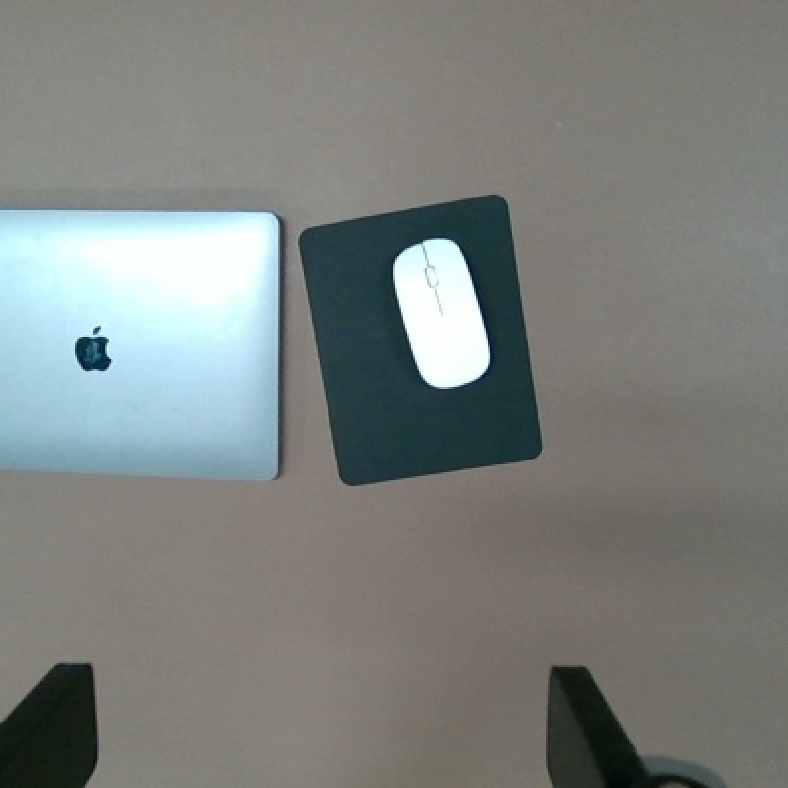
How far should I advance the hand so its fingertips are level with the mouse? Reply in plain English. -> That'd be 42.7 cm.
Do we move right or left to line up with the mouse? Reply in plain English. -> My answer: right.
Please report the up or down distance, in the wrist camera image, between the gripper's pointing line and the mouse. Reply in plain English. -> Offset is 10.6 cm up.
